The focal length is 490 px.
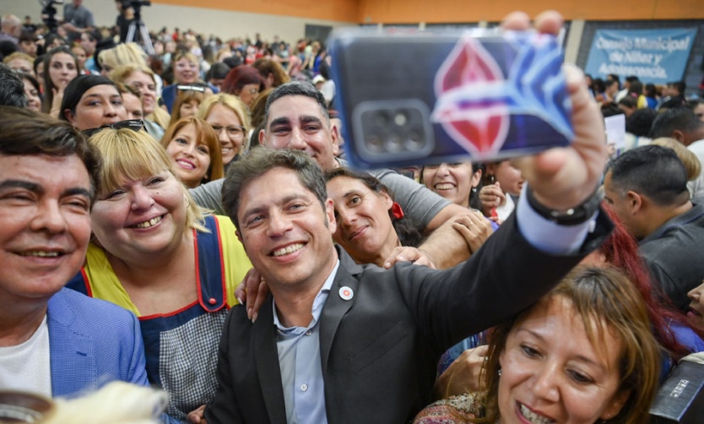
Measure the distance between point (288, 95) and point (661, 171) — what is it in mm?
2050

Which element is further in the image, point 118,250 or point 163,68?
point 163,68

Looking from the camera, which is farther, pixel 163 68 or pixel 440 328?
pixel 163 68

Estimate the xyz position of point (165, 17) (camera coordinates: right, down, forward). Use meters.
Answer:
(-6.76, -7.07, 17.72)

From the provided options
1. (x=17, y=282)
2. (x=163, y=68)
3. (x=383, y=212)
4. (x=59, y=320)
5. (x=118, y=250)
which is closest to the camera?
(x=17, y=282)

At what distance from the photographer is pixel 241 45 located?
51.4 feet

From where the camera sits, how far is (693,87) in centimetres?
1142

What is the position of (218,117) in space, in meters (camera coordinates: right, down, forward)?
(-0.95, -0.67, 3.48)

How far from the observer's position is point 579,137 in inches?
32.0

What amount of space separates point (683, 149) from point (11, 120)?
12.7 feet

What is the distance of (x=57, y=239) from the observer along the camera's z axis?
1221 mm

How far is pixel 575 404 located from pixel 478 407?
31 cm

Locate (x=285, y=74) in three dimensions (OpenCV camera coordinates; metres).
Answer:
(-0.80, -1.66, 5.92)

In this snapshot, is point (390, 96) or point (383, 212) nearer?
point (390, 96)

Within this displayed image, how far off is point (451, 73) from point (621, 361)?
0.89 meters

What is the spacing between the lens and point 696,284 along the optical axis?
2377 mm

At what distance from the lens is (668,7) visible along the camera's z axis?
12250 millimetres

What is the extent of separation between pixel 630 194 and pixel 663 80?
37.4ft

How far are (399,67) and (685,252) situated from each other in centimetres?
235

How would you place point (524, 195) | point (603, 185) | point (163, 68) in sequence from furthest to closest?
point (163, 68), point (603, 185), point (524, 195)

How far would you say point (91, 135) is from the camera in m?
1.91

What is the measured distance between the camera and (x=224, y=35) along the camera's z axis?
766 inches

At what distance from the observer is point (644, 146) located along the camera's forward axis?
9.65 ft
